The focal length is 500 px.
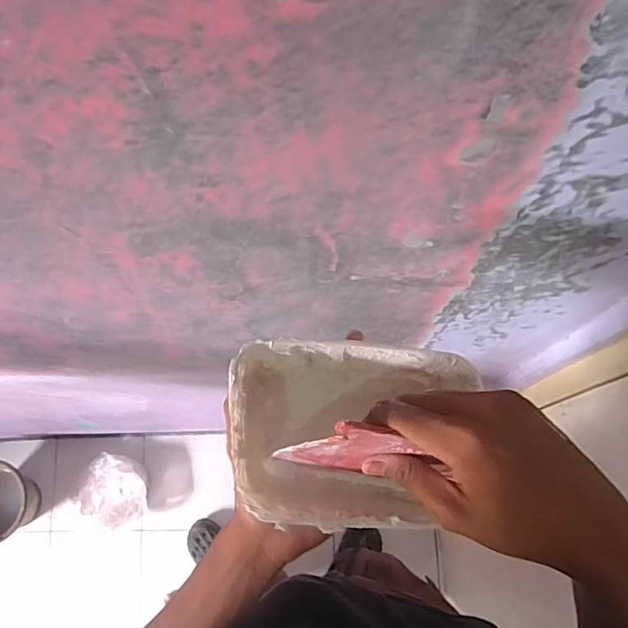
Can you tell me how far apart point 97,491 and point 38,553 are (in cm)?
29.8

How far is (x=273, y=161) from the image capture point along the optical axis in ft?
1.15

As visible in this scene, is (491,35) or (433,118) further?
(433,118)

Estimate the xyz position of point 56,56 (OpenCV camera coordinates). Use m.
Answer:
(-0.130, -0.126, 0.263)

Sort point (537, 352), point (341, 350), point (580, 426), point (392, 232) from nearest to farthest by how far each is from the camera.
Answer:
point (341, 350) < point (392, 232) < point (580, 426) < point (537, 352)

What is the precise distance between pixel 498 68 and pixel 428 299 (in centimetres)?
30.4

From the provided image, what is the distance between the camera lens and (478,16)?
0.27m

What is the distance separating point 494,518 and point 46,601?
1668mm

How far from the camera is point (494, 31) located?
0.28 m

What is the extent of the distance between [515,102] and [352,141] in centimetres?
9.1

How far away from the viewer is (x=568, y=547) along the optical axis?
0.26m

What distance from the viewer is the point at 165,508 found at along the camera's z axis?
147.8cm

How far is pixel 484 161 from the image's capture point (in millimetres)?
366

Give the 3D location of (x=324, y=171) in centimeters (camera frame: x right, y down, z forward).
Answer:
(0.4, -9.2, 36.3)

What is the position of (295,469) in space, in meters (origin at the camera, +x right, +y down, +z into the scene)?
(-0.014, 0.109, 0.339)

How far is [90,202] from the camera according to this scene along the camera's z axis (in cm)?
37.1

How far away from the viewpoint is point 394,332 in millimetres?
681

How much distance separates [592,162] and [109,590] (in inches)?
64.15

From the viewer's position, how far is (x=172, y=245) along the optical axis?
435mm

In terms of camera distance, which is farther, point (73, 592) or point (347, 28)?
point (73, 592)

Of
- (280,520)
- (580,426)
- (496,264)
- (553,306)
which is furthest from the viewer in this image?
(580,426)

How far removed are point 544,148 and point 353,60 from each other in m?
0.15

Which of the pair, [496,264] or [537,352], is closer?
[496,264]
